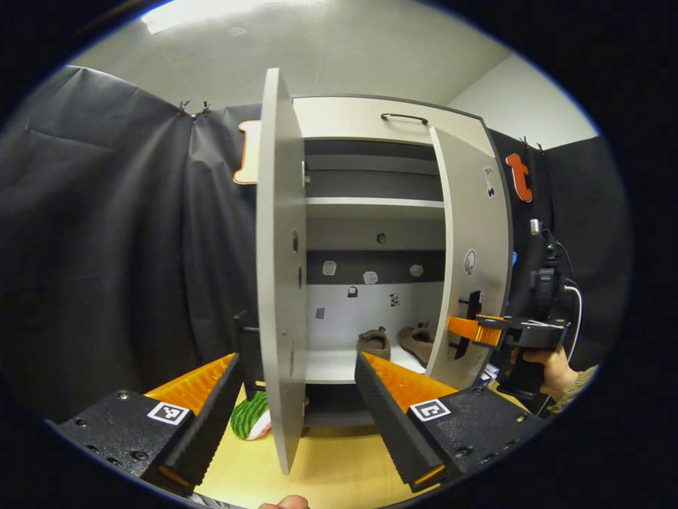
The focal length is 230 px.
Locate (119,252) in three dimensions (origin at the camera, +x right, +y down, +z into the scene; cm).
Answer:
(-53.1, -0.9, 35.9)

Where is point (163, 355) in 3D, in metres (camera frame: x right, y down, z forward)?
(-0.519, 0.358, 0.469)

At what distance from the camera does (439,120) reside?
423mm

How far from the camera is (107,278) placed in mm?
314

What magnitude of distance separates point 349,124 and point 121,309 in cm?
73.8

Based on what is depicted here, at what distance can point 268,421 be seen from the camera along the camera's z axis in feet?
1.502

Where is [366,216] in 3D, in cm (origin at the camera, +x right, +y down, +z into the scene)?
(8.2, -12.1, 63.4)

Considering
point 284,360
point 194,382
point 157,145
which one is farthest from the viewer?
point 157,145

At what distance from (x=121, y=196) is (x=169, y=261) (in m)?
0.289

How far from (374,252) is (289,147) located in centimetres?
50.6

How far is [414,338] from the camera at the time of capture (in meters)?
0.553

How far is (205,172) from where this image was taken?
2.114 feet

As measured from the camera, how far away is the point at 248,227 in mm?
691

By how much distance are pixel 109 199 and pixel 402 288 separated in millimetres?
896

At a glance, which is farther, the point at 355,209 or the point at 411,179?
the point at 411,179

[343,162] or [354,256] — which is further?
[354,256]

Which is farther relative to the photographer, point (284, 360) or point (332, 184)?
point (332, 184)

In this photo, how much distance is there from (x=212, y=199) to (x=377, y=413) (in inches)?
31.27

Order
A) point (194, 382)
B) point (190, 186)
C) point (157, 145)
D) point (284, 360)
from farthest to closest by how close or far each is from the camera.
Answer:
point (190, 186) → point (157, 145) → point (284, 360) → point (194, 382)

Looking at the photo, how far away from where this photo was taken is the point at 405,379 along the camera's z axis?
0.348 ft

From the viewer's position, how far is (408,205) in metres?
0.440

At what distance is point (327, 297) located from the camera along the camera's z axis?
2.304ft

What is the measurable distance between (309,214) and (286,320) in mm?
412
